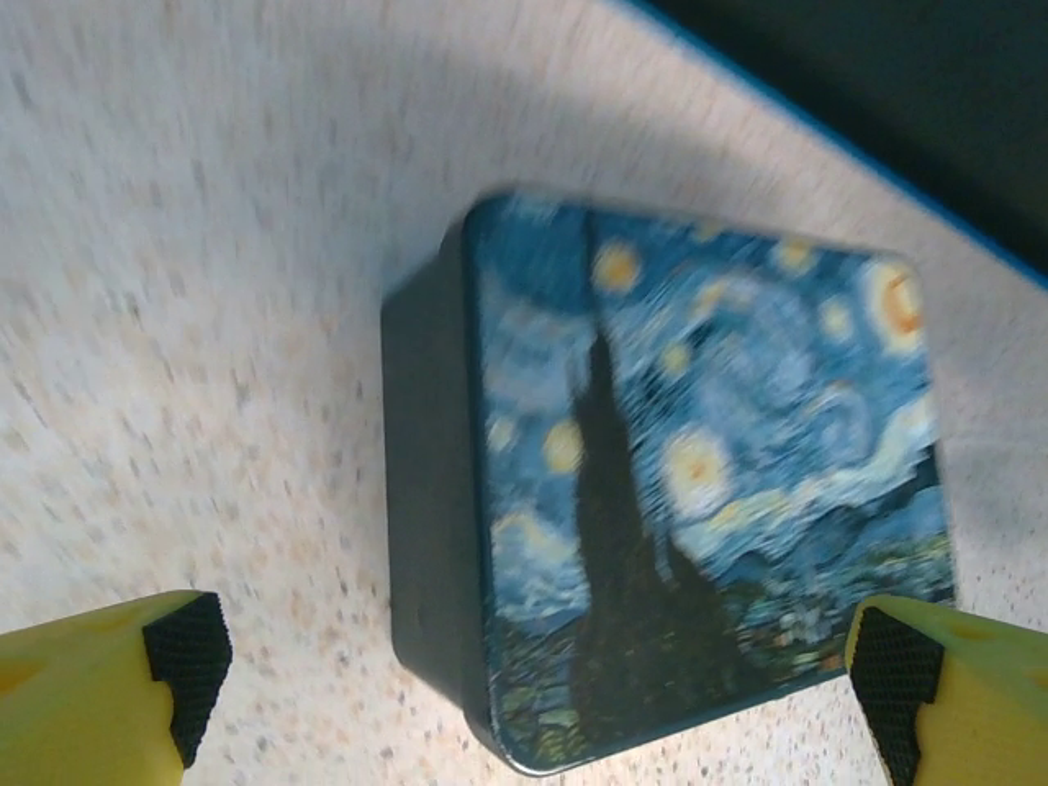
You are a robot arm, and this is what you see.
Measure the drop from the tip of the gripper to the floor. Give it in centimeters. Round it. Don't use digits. eleven centimetres
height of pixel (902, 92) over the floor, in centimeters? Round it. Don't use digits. three centimetres
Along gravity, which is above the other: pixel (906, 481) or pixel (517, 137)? pixel (906, 481)
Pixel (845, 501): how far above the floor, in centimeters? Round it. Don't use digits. eight centimetres
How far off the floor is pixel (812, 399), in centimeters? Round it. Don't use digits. eight centimetres
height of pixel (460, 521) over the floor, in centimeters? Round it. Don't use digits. seven centimetres
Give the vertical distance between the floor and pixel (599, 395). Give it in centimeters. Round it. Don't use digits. eight centimetres
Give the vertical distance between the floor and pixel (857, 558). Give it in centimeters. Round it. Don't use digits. eight centimetres
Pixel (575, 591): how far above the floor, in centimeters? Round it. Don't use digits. seven centimetres
